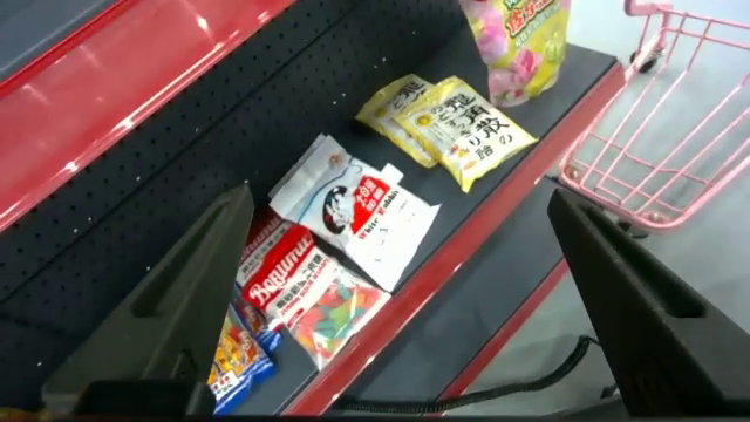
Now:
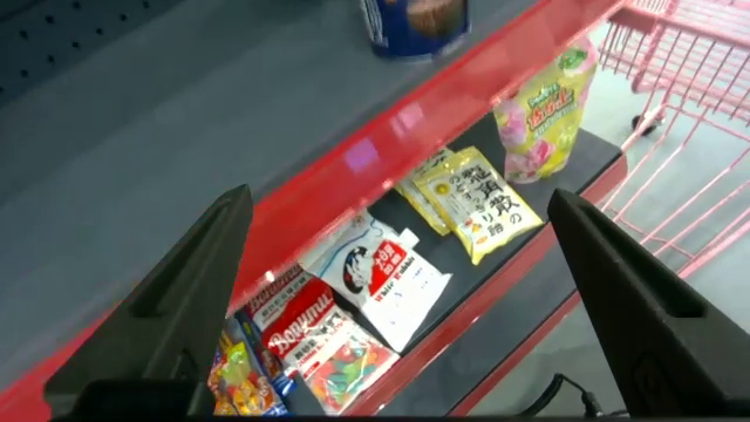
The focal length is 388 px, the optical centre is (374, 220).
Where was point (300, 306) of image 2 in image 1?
[279, 253]
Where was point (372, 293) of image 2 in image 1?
[354, 231]
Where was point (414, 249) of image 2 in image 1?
[398, 184]
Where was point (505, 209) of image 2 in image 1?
[493, 130]
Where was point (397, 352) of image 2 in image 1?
[388, 291]
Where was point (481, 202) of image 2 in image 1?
[466, 127]
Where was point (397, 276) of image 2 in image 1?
[381, 210]
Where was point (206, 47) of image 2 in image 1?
out of view
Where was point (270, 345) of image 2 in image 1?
[250, 297]
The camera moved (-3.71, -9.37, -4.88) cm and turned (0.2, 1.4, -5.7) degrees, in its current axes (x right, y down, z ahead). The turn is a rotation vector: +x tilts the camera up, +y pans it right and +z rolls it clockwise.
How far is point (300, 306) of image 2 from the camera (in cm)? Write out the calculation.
In image 1: (279, 253)
Lens distortion: small
Without the rotation = (279, 253) rotated by (-0.2, -1.4, 5.7) degrees = (266, 244)
Disparity in y = 244 - 306 = -62 px
Pixels from centre = 244 - 220 = 24 px
Depth = (focal length * move down - pixels from centre * move ahead) / disparity = (388 * (-9.37) - 24 * (-4.88)) / (-62) = (-3635.56 - (-117.12)) / (-62) = -3518.44 / (-62) = 56.7 cm
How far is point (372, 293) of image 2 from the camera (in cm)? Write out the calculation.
In image 1: (354, 231)
Lens distortion: small
Without the rotation = (354, 231) rotated by (-0.2, -1.4, 5.7) degrees = (343, 230)
Disparity in y = 230 - 293 = -63 px
Pixels from centre = 230 - 220 = 10 px
Depth = (focal length * move down - pixels from centre * move ahead) / disparity = (388 * (-9.37) - 10 * (-4.88)) / (-63) = (-3635.56 - (-48.8)) / (-63) = -3586.76 / (-63) = 56.9 cm
